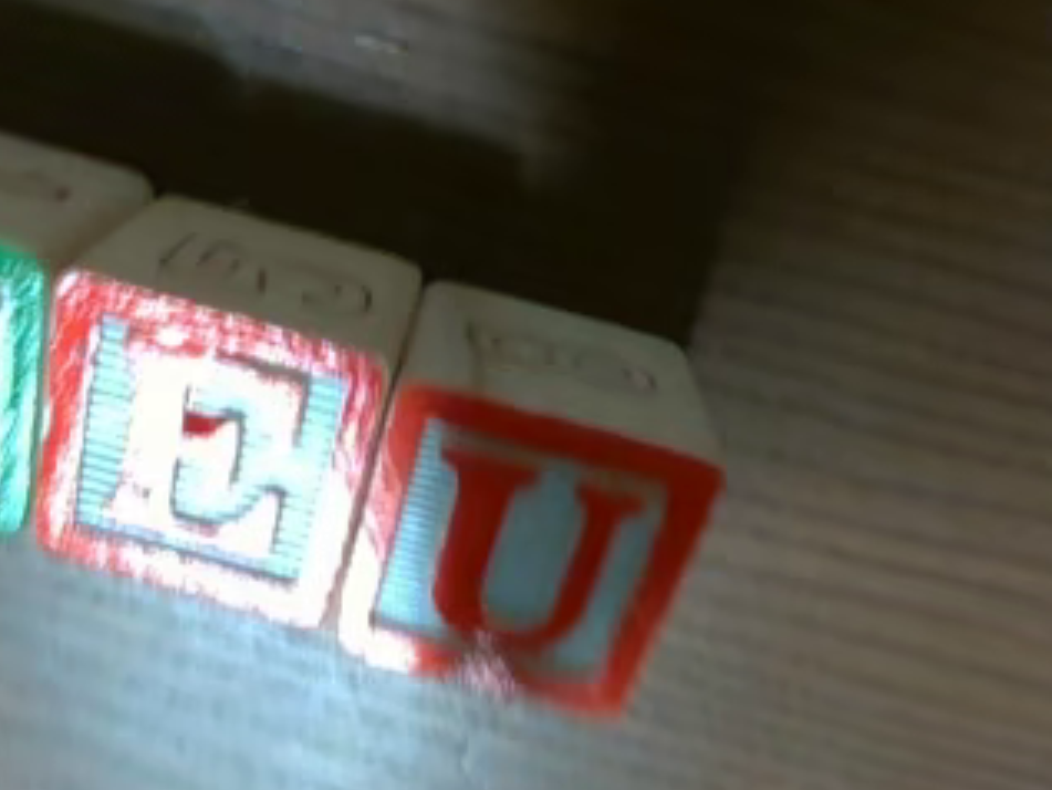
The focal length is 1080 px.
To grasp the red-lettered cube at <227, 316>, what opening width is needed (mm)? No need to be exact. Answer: 29 millimeters
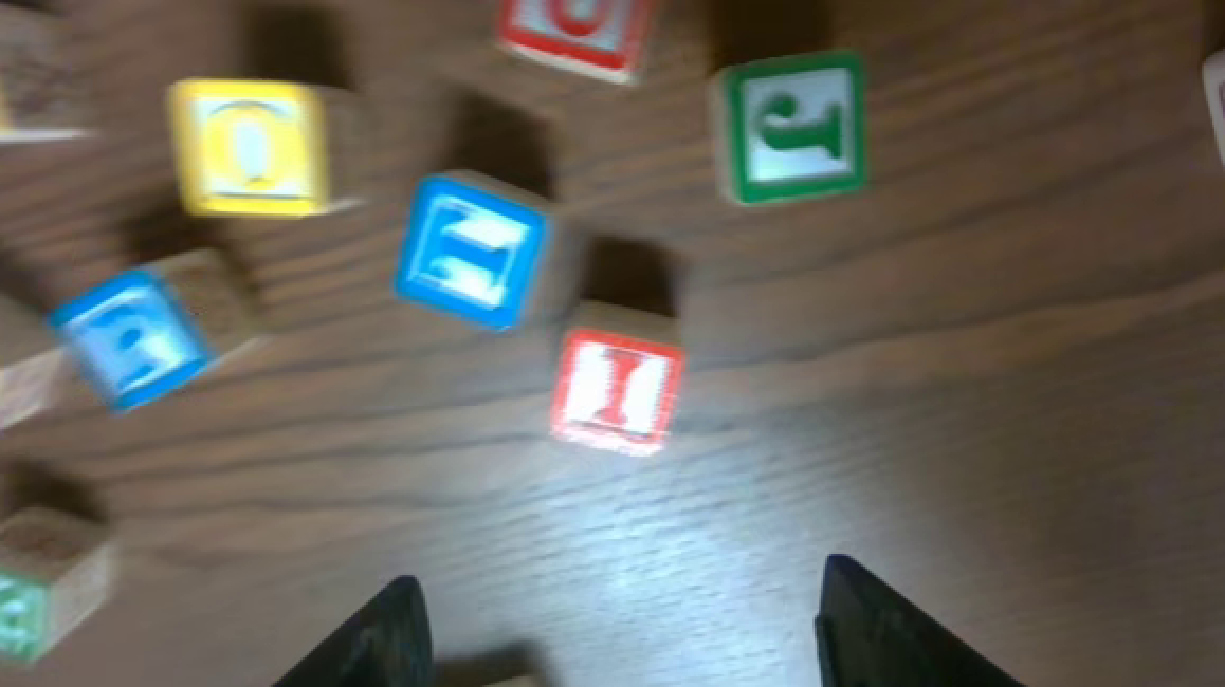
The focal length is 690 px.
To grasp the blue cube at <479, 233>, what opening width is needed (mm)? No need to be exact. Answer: 31 millimeters
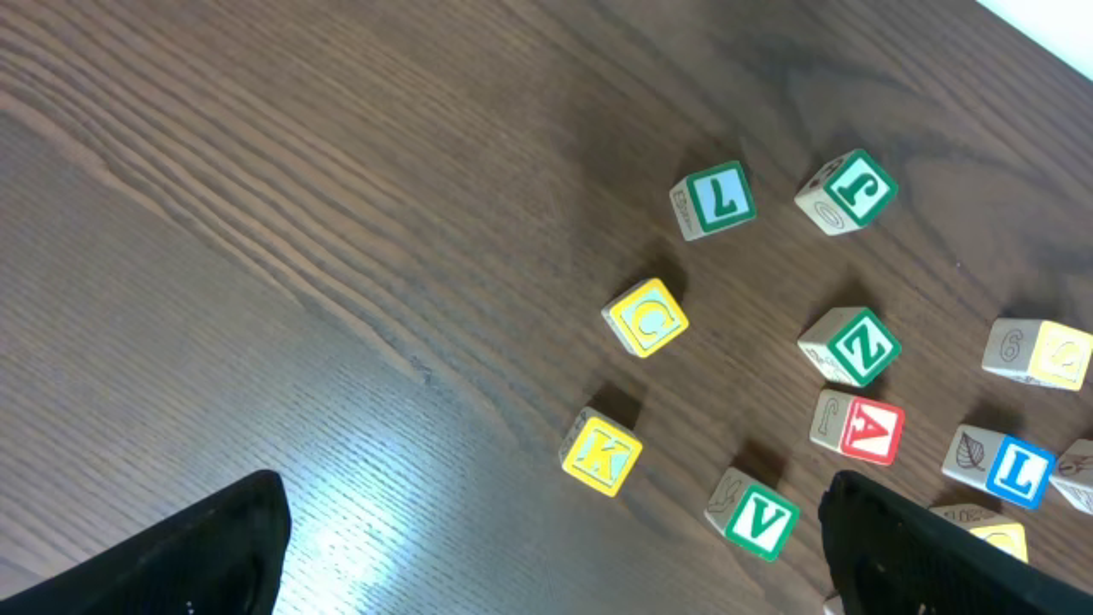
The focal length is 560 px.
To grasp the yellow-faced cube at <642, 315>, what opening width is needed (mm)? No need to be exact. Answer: 33 millimeters
